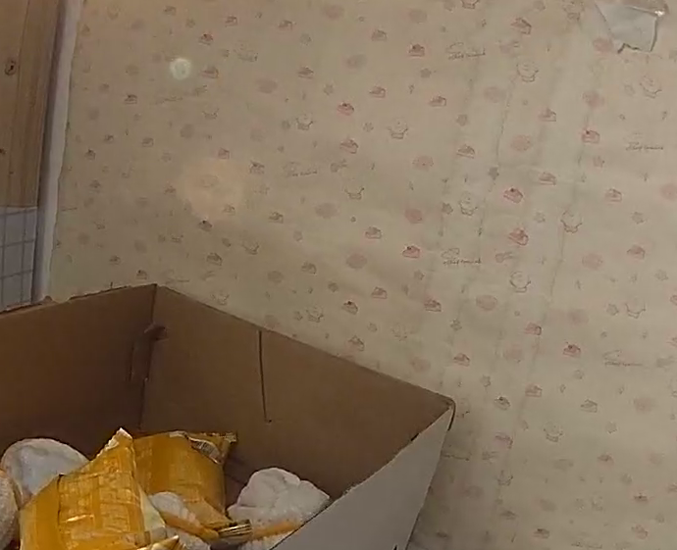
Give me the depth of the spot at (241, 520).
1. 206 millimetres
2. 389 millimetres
2.

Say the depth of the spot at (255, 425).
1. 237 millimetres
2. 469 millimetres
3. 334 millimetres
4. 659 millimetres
2.

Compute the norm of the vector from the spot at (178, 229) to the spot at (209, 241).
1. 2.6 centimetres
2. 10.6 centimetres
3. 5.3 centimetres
1.

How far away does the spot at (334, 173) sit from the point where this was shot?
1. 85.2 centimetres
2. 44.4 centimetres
2.

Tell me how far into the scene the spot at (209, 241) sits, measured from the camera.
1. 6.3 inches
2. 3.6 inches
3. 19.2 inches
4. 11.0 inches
3.

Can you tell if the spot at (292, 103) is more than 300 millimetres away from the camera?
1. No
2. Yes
2.

